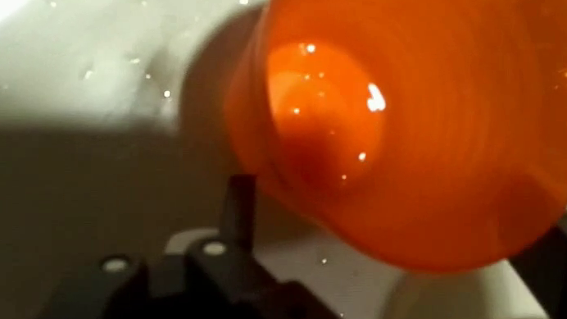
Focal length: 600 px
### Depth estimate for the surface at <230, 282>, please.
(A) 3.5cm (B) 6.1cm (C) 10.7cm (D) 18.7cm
(C)

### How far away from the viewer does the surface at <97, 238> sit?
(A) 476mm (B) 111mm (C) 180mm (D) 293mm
(C)

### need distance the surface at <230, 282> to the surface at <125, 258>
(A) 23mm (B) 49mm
(A)

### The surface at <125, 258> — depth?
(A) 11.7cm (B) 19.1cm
(A)

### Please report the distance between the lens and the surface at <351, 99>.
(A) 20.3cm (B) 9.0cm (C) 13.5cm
(A)

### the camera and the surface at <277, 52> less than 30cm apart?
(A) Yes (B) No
(A)

